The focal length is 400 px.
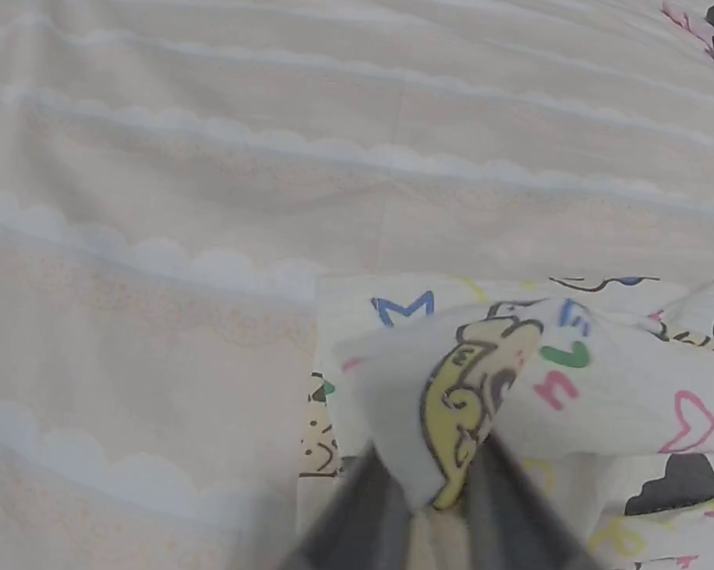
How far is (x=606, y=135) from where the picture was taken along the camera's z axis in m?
0.212

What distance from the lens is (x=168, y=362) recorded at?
13.5 centimetres

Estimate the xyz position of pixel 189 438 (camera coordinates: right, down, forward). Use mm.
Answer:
(-52, 48, 124)

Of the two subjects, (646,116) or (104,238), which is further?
(646,116)

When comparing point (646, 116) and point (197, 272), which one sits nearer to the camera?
point (197, 272)

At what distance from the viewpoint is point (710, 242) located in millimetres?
170

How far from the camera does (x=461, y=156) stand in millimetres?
193

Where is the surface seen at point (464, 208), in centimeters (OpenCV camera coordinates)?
(4.8, -3.4, 17.5)

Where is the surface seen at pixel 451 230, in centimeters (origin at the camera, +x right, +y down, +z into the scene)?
(4.0, -2.3, 16.8)

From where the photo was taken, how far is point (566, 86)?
240 millimetres

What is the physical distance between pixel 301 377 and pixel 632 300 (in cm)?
12.0

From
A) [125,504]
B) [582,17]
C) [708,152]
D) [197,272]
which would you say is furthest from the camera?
[582,17]

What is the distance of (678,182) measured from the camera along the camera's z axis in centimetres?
19.4

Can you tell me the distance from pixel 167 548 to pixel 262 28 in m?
0.293

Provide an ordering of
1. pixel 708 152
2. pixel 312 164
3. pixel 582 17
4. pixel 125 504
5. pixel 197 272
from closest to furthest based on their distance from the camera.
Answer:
pixel 125 504 < pixel 197 272 < pixel 312 164 < pixel 708 152 < pixel 582 17

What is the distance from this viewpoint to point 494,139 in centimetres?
20.2

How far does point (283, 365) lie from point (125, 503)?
0.217ft

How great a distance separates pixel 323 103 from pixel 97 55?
0.546ft

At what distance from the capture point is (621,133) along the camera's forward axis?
0.706 ft

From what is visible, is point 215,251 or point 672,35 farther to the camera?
point 672,35

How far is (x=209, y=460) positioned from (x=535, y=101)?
0.255 meters

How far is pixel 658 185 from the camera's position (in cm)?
19.1

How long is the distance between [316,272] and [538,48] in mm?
267
